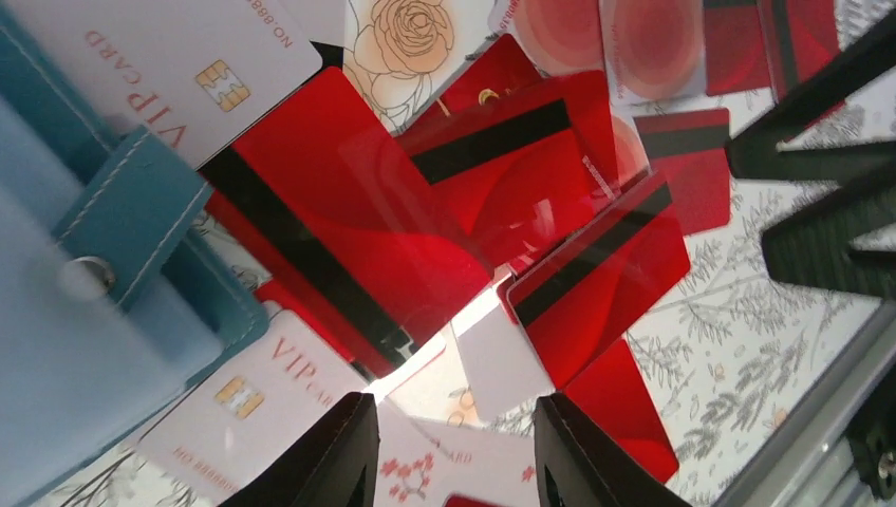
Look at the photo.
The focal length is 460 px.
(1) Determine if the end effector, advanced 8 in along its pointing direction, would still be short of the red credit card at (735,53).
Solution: No.
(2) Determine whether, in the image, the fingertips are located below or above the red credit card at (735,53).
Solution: Below.
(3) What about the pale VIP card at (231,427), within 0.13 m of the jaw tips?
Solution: Yes.
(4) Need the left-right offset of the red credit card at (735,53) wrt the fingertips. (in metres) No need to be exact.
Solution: 0.12 m right.
